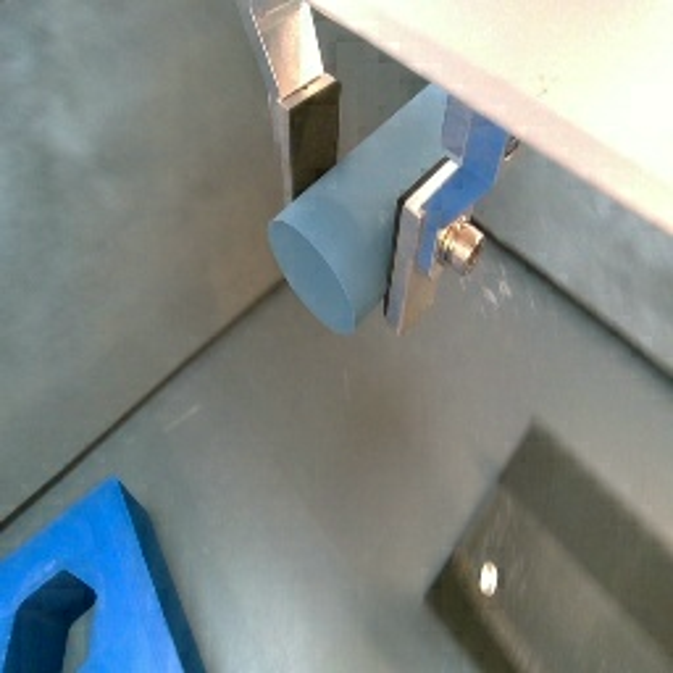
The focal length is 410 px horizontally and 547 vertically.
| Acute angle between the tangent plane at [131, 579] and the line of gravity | 89 degrees |
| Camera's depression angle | 54 degrees |
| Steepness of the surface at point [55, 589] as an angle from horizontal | 86 degrees |
